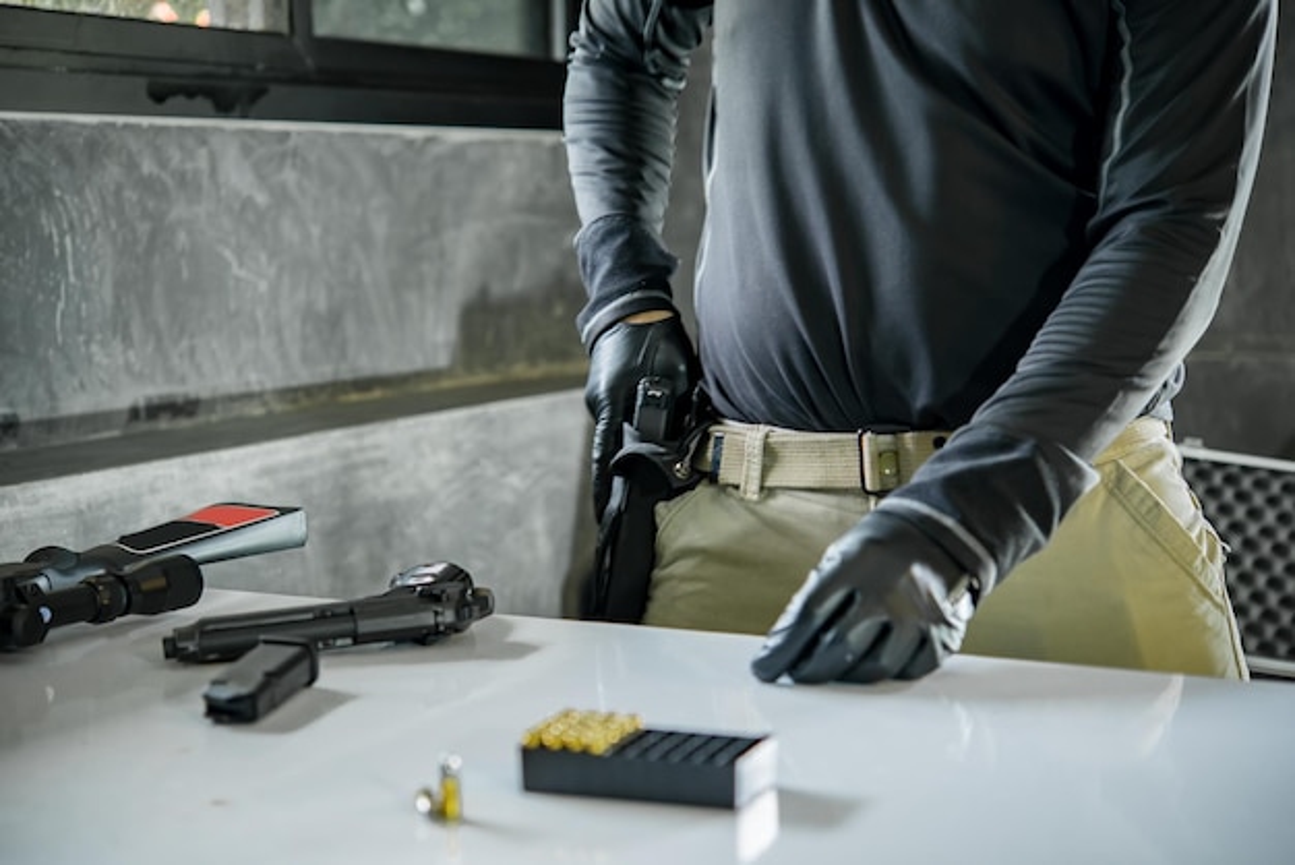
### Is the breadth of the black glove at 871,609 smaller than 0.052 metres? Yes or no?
no

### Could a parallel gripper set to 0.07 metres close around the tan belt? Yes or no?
yes

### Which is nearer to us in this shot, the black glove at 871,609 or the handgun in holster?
Pretty sure it's the black glove.

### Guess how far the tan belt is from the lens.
Approximately 1.91 metres.

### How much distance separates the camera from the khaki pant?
Roughly 1.86 metres from the viewpoint.

